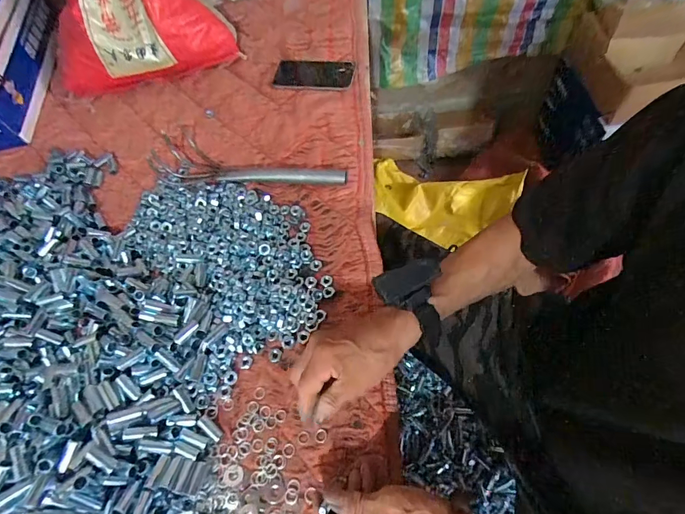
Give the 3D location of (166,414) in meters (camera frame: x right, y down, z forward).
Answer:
(-0.198, 0.177, 0.430)

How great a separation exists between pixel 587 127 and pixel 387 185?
64.6cm

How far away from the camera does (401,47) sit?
97.5 centimetres

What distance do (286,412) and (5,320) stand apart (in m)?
0.384

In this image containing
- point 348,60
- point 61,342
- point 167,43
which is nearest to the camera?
point 61,342

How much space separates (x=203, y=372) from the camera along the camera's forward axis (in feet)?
1.524

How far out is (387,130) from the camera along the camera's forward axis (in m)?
1.254

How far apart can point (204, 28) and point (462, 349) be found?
68.1 cm

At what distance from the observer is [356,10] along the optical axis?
0.811 m

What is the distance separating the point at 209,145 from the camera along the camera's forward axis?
2.169 ft

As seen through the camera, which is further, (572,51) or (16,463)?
(572,51)

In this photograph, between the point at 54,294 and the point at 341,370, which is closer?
the point at 341,370

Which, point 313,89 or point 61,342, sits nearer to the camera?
point 61,342

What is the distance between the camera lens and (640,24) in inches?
32.67

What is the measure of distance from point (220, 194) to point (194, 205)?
4.5 cm

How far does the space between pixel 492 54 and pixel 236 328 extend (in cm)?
100.1

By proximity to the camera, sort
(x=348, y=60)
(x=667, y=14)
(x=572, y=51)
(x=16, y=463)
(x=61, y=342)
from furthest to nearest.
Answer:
1. (x=572, y=51)
2. (x=667, y=14)
3. (x=348, y=60)
4. (x=61, y=342)
5. (x=16, y=463)

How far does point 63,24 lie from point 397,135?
915 mm

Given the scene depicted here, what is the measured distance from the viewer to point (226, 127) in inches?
26.99

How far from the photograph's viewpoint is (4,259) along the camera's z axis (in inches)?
20.76

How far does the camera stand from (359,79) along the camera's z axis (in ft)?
2.394

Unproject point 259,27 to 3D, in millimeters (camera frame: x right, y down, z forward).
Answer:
(-167, -461, 769)

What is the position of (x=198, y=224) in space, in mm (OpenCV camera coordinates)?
(-209, -48, 557)
